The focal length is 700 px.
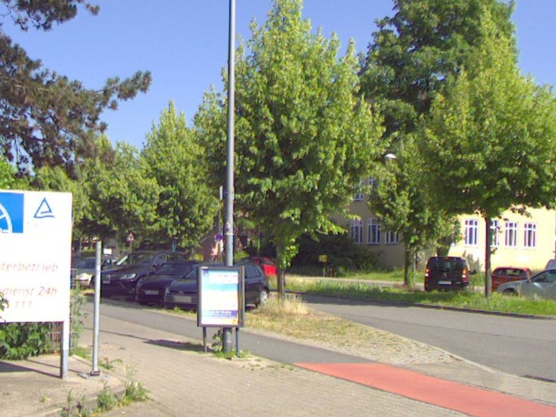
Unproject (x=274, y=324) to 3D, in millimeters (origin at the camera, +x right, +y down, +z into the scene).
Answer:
(-98, 2557, 16407)

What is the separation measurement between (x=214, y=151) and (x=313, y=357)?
9183 mm

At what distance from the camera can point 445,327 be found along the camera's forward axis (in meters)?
18.4

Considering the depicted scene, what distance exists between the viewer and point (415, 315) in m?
21.3

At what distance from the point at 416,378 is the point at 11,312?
18.5ft

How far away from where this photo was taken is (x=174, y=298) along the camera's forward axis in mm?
19350

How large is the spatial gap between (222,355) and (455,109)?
596 inches

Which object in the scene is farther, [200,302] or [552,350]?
[552,350]

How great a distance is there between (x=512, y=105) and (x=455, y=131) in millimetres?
1614

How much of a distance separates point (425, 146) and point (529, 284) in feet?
19.0

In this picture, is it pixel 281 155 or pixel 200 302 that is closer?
pixel 200 302

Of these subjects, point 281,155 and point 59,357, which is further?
point 281,155

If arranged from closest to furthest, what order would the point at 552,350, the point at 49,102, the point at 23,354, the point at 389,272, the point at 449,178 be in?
the point at 23,354
the point at 49,102
the point at 552,350
the point at 449,178
the point at 389,272

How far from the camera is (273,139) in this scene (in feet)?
59.0

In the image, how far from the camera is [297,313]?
61.8 feet

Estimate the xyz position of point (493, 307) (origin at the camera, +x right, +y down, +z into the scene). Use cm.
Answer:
(605, 282, 2239)

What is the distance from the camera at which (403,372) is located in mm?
10607

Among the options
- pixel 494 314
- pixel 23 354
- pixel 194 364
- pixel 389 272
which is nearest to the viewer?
pixel 23 354

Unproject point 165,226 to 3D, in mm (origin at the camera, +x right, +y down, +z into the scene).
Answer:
(-6412, 996, 40303)

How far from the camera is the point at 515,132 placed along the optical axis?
23.1m

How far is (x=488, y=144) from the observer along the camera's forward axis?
74.7ft

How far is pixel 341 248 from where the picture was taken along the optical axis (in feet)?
183

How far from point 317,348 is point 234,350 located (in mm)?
2472
